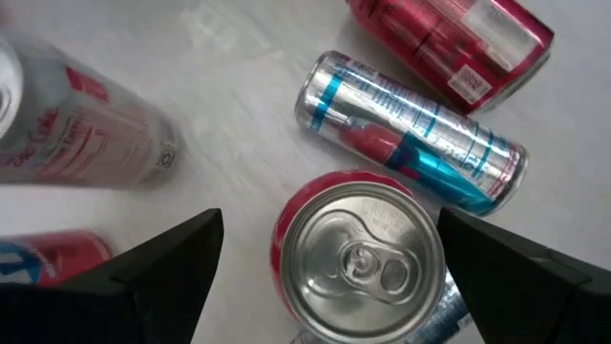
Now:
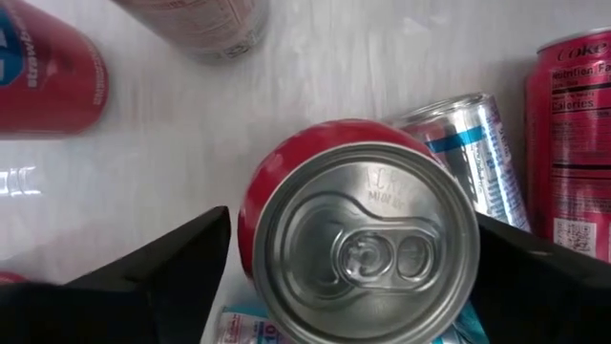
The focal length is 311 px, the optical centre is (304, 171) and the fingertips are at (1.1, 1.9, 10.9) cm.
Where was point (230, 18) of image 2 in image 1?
[136, 141]
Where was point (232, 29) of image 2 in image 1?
[145, 147]
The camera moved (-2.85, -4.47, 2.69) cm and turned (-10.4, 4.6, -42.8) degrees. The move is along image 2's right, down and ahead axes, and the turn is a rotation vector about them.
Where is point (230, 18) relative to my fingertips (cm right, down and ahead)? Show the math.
Match in image 1: (136, 141)
Lens distortion: small
Without the rotation = (136, 141) rotated by (10.4, -4.6, 42.8) degrees = (187, -46)
Shift in y = -46 − 18 = -64 px
Pixels from centre = -46 − 171 = -217 px
Depth = (focal length × move down − pixels from centre × move ahead) / shift = (311 × (-4.47) − (-217) × 2.69) / (-64) = (-1390.17 − (-583.73)) / (-64) = -806.44 / (-64) = 12.6 cm
Right of the camera = (x − centre x) × depth / focal length = (230 − 304) × 12.6 / 311 = -3.0 cm
Down from the camera = (y − centre y) × depth / focal length = (18 − 171) × 12.6 / 311 = -6.2 cm
From the fingertips = (right, down, depth) − fingertips = (-3.0, -6.2, 12.6) − (1.1, 1.9, 10.9) = (-4.1, -8.1, 1.7) cm
Would the fingertips close on that exact spot? no
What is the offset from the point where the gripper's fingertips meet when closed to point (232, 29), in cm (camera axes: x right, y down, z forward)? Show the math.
Match in image 1: (145, 147)
Lens distortion: small
Without the rotation = (145, 147) rotated by (10.4, -4.6, 42.8) degrees = (190, -33)
Shift in y = -33 − 29 = -62 px
Pixels from centre = -33 − 171 = -204 px
Depth = (focal length × move down − pixels from centre × move ahead) / shift = (311 × (-4.47) − (-204) × 2.69) / (-62) = (-1390.17 − (-548.76)) / (-62) = -841.41 / (-62) = 13.6 cm
Right of the camera = (x − centre x) × depth / focal length = (232 − 304) × 13.6 / 311 = -3.1 cm
Down from the camera = (y − centre y) × depth / focal length = (29 − 171) × 13.6 / 311 = -6.2 cm
From the fingertips = (right, down, depth) − fingertips = (-3.1, -6.2, 13.6) − (1.1, 1.9, 10.9) = (-4.2, -8.1, 2.7) cm
Would the fingertips close on that exact spot? no
